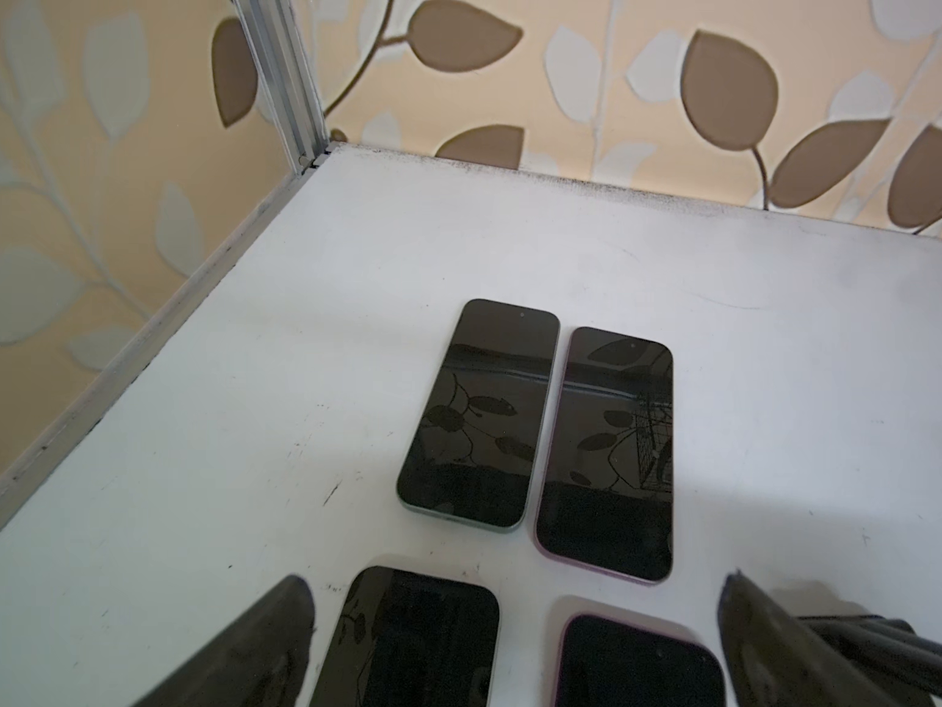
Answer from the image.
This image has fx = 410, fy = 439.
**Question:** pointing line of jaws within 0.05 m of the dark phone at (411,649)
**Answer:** No

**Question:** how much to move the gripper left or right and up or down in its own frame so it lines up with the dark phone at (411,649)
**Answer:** Left: 0.046 m / down: 0.095 m

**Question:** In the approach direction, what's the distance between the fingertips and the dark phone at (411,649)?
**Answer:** 0.043 m

